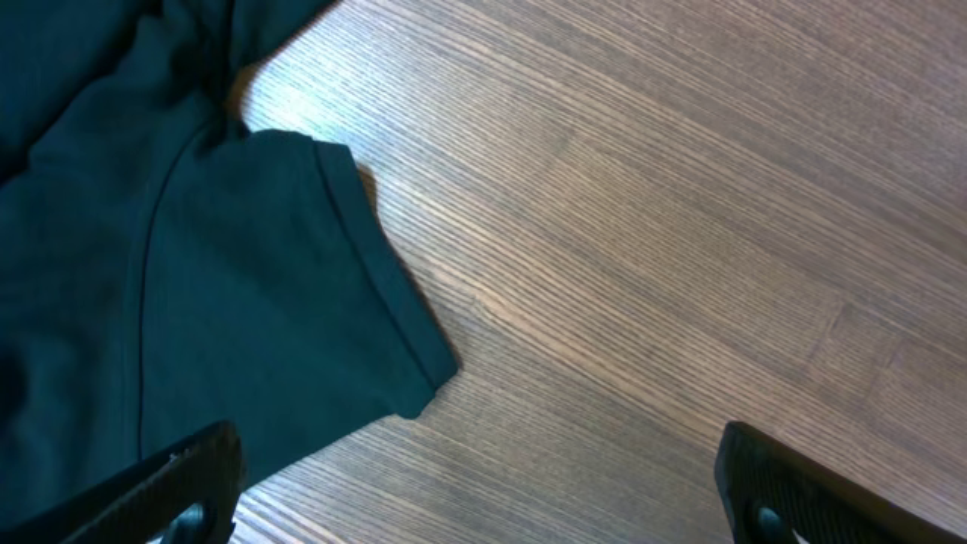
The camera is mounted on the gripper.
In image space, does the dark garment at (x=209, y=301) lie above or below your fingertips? The dark garment at (x=209, y=301) appears above the fingertips in the image.
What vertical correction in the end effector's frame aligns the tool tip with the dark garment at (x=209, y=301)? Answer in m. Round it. The gripper should go 0.03 m down.
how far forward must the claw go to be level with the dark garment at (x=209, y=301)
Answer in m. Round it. 0.12 m in the pointing direction.
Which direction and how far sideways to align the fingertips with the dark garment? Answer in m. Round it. Roughly 0.12 m left for the dark garment.
